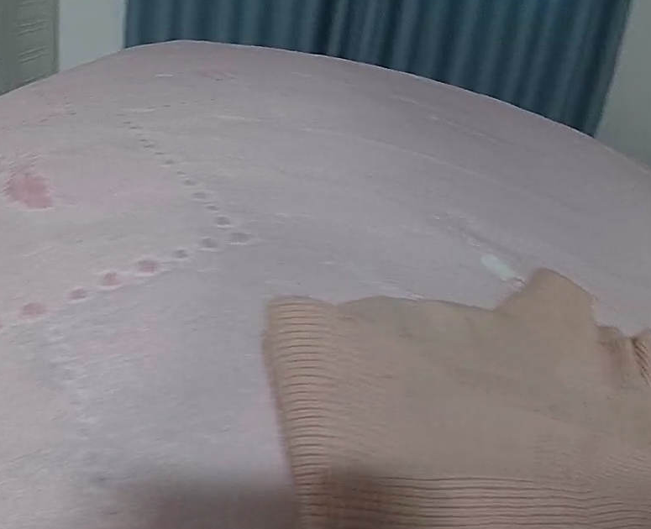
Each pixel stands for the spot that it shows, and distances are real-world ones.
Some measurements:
The spot at [561, 185] lies at a distance from the spot at [539, 60] of about 56 in.
From the lens, the spot at [601, 214] is about 25 in away.
Comparing the spot at [470, 447] and the spot at [401, 507], the more distant object is the spot at [470, 447].
The z-distance from the camera to the spot at [561, 185] is 27 in.
As for the spot at [167, 74] and the spot at [238, 18], the farther away is the spot at [238, 18].
The distance from the camera to the spot at [539, 60] is 71 in.
